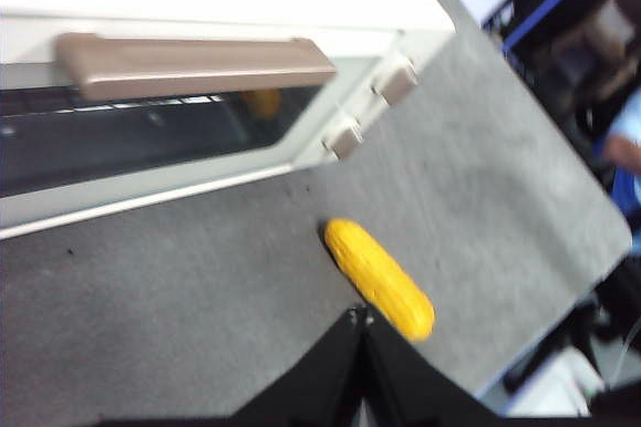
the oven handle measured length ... 5 inches.
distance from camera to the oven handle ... 8 inches.
